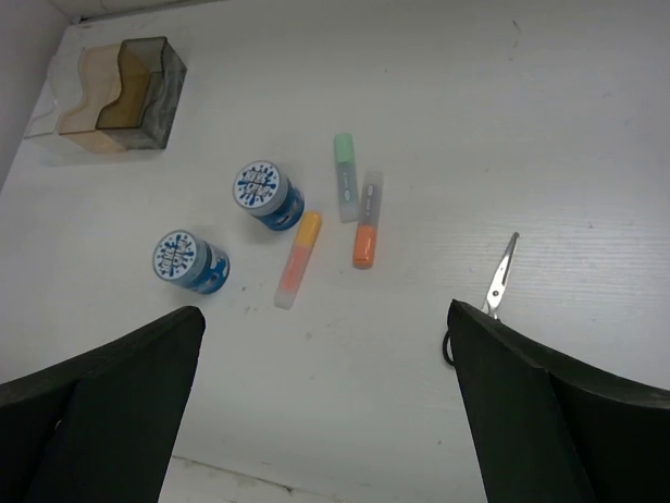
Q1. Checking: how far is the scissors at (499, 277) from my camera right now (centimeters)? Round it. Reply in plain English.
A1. Relative to the camera, the scissors at (499, 277) sits at a depth of 45 cm.

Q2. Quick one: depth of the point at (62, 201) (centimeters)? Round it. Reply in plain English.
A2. In camera coordinates, the point at (62, 201) has a depth of 70 cm.

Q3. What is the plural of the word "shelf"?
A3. Shelves

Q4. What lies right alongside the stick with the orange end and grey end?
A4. The green-capped stick

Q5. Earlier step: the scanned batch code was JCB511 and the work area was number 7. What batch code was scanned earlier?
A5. The scanned batch code was JCB511.

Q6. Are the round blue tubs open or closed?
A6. Both tubs are closed, with their lids on.

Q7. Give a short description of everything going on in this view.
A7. A white tabletop holds two blue tubs, three marker-like sticks, a pair of scissors and a group of see-through bins in the corner. Two dark gripper fingers reach in from the bottom of the view, and one of them partly covers the scissors.

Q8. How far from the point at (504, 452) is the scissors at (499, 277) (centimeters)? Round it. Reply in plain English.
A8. Measured in 3D, the distance from the scissors at (499, 277) to the point at (504, 452) is 37 cm.

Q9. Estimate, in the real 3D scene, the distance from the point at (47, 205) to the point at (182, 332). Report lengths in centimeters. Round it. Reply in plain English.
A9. The distance from the point at (47, 205) to the point at (182, 332) is 73 cm.

